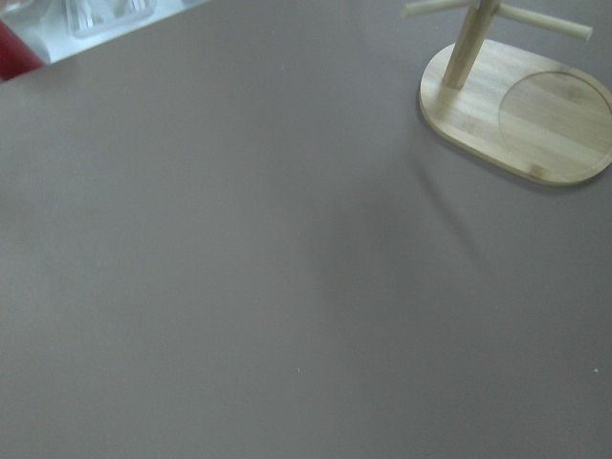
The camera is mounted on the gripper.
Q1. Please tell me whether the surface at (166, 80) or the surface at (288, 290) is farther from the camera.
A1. Of the surface at (166, 80) and the surface at (288, 290), the one with the larger depth is the surface at (166, 80).

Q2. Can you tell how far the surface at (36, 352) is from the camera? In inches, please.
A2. From where the picture was taken, the surface at (36, 352) is about 18.3 inches away.

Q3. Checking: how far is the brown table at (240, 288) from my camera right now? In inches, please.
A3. The brown table at (240, 288) appears at a camera distance of 18.3 inches.

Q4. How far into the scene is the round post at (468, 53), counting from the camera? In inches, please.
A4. The picture puts the round post at (468, 53) at a depth of 17.0 inches.

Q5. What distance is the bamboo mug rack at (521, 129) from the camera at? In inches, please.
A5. The scene depth at the bamboo mug rack at (521, 129) is 18.7 inches.

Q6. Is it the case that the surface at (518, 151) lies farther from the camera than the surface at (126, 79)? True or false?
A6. false

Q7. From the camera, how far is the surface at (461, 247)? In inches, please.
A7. Along the camera's viewing axis, the surface at (461, 247) is 18.0 inches out.

